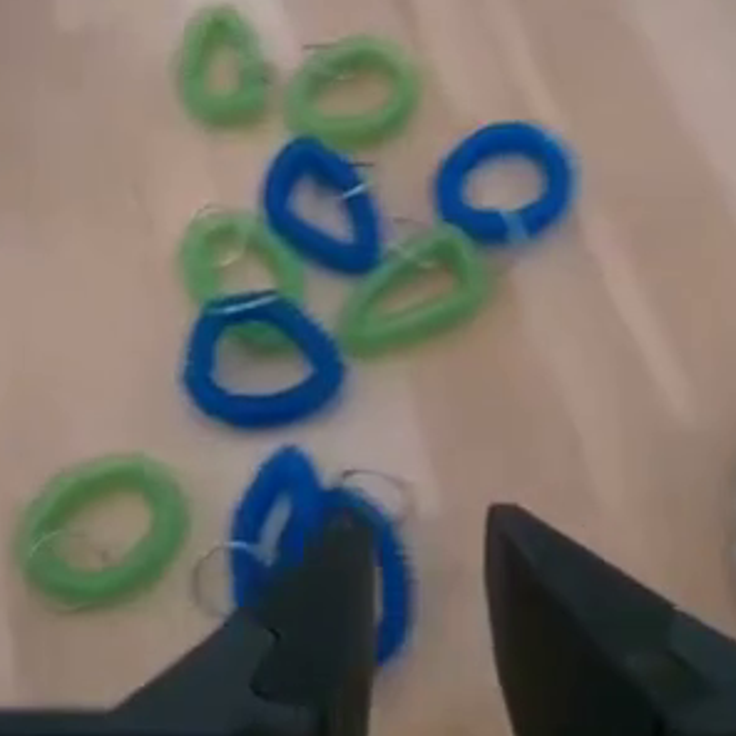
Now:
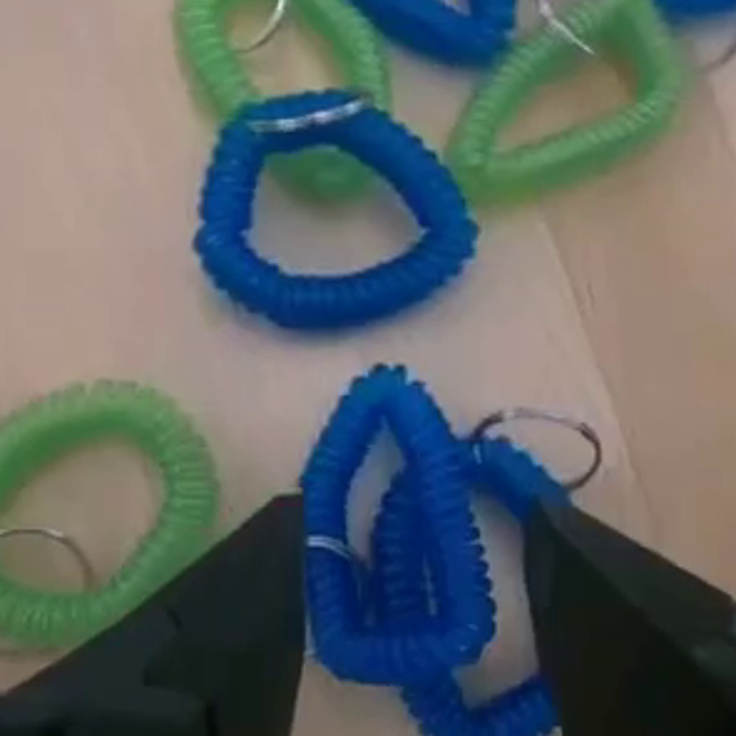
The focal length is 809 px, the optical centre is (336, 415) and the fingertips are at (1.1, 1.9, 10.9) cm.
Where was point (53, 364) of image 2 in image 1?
[93, 442]
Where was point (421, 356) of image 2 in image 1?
[313, 441]
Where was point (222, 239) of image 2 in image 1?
[195, 373]
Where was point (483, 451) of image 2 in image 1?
[343, 495]
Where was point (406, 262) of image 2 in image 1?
[304, 387]
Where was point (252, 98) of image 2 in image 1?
[219, 294]
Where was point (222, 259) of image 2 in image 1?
[195, 384]
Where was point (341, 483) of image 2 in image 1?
[260, 512]
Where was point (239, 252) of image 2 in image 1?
[205, 381]
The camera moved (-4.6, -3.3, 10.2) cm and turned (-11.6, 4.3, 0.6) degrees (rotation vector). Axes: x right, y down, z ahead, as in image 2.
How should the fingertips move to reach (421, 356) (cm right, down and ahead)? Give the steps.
Same point in image 1: (313, 441)
Lens distortion: small
Corrected for the turn = (313, 441) rotated by (11.6, -4.3, -0.6) degrees = (250, 276)
Disparity in x = 250 − 421 = -171 px
Pixels from centre = 250 − 336 = -86 px
Depth = (focal length × move right − pixels from centre × move ahead) / disparity = (809 × (-4.6) − (-86) × 10.2) / (-171) = (-3721.4 − (-877.2)) / (-171) = -2844.2 / (-171) = 16.6 cm
Right of the camera = (x − centre x) × depth / focal length = (421 − 336) × 16.6 / 809 = 1.7 cm
Down from the camera = (y − centre y) × depth / focal length = (356 − 415) × 16.6 / 809 = -1.2 cm
Offset = (right, down, depth) − fingertips = (1.7, -1.2, 16.6) − (1.1, 1.9, 10.9) = (0.6, -3.1, 5.7) cm
Between the fingers? no
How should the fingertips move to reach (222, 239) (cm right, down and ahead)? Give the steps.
Same point in image 1: (195, 373)
Lens distortion: small
Corrected for the turn = (195, 373) rotated by (11.6, -4.3, -0.6) degrees = (124, 204)
Disparity in x = 124 − 222 = -98 px
Pixels from centre = 124 − 336 = -212 px
Depth = (focal length × move right − pixels from centre × move ahead) / disparity = (809 × (-4.6) − (-212) × 10.2) / (-98) = (-3721.4 − (-2162.4)) / (-98) = -1559 / (-98) = 15.9 cm
Right of the camera = (x − centre x) × depth / focal length = (222 − 336) × 15.9 / 809 = -2.2 cm
Down from the camera = (y − centre y) × depth / focal length = (239 − 415) × 15.9 / 809 = -3.5 cm
Offset = (right, down, depth) − fingertips = (-2.2, -3.5, 15.9) − (1.1, 1.9, 10.9) = (-3.3, -5.4, 5.0) cm
Between the fingers? no
